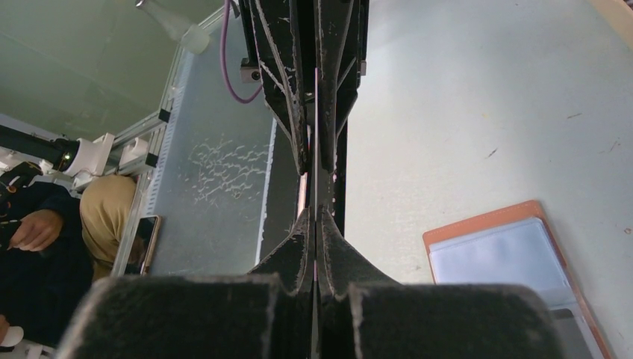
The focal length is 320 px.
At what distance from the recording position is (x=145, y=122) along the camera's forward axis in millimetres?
820

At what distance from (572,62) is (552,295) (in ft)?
0.700

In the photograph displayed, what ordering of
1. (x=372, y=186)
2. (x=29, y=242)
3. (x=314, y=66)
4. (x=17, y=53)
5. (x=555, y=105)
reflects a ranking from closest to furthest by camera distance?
(x=314, y=66)
(x=555, y=105)
(x=372, y=186)
(x=29, y=242)
(x=17, y=53)

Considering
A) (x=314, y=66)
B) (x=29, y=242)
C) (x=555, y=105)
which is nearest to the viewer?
(x=314, y=66)

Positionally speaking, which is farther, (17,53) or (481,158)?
(17,53)

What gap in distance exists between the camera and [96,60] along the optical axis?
4.297 feet

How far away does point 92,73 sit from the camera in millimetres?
1361

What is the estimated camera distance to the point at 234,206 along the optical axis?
51.8cm

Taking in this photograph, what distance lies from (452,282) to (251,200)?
311 millimetres

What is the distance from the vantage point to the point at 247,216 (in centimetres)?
48.9

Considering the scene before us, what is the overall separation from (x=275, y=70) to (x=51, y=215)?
36.04 inches

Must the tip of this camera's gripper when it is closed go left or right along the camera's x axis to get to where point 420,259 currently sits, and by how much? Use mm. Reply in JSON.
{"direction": "right", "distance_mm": 102}

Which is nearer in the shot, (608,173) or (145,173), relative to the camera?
(608,173)

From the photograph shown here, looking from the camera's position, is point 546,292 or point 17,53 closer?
point 546,292

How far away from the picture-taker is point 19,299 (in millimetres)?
773

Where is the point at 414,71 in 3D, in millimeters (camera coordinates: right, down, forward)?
(120, -136, 404)

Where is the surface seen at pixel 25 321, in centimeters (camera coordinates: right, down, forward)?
(-70.5, 33.9, 76.7)

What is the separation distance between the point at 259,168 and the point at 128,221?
1.402 ft

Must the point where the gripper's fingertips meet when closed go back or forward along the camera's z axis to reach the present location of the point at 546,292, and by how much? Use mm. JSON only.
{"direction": "forward", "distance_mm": 92}

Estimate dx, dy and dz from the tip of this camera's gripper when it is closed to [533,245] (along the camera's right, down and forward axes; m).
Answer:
(0.175, 0.036, 0.109)

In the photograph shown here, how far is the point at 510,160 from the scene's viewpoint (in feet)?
0.985

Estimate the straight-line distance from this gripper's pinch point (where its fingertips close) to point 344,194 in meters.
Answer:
0.255

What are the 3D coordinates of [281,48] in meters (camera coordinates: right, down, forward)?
(-0.017, -0.059, 0.144)

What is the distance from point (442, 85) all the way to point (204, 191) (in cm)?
43.2

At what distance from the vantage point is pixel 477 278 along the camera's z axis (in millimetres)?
272

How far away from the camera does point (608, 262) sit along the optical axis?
0.773ft

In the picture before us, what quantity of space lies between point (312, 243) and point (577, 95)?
1.027 ft
